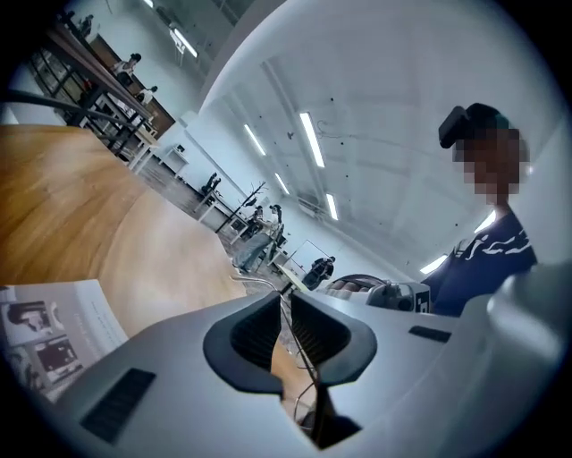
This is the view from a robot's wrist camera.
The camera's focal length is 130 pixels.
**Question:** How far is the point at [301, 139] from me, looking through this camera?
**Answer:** 338.8 centimeters

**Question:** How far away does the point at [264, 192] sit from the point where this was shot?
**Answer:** 613.0 centimeters

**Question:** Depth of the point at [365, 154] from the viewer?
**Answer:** 261.4 centimeters

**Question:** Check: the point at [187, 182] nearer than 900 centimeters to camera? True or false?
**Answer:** True

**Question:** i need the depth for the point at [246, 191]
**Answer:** 590.9 centimeters

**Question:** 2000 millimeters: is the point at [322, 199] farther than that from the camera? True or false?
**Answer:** True

